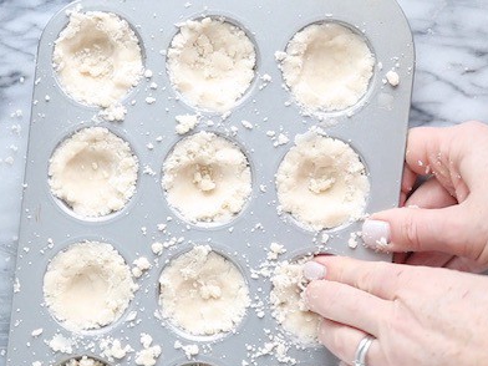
the dough-filled muffin cup located at (212, 62) depth from viewpoint = 27.6 inches
distance camera to point (380, 275) = 25.6 inches
3D distance between point (380, 275) and the dough-filled muffin cup located at (212, 62) = 5.5 inches
